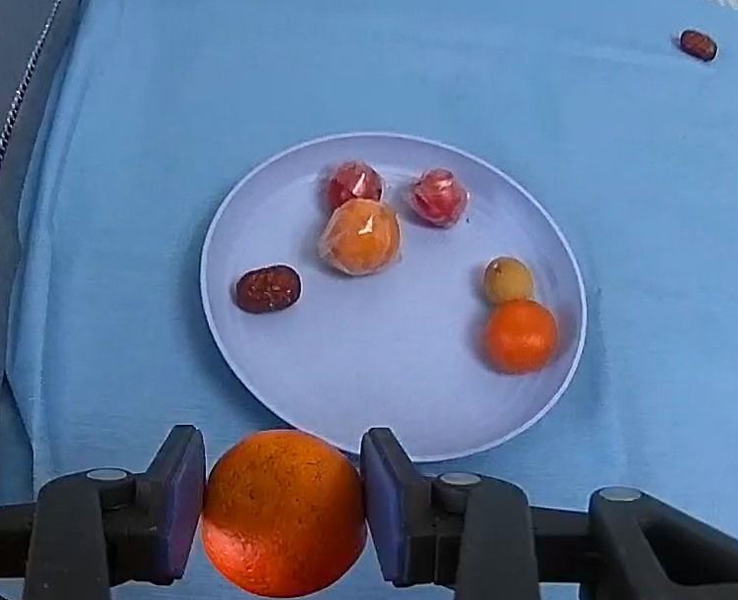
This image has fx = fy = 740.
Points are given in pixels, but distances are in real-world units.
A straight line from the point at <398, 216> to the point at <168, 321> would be 14.3 cm long.
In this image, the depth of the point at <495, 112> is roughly 48.6 cm.
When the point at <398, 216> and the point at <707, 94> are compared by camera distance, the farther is the point at <707, 94>.
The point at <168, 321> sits 36.1 cm from the camera.
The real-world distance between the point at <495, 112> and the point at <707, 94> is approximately 19.8 cm.
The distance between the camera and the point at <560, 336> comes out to 37.8 cm.
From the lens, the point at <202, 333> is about 36.2 cm away.
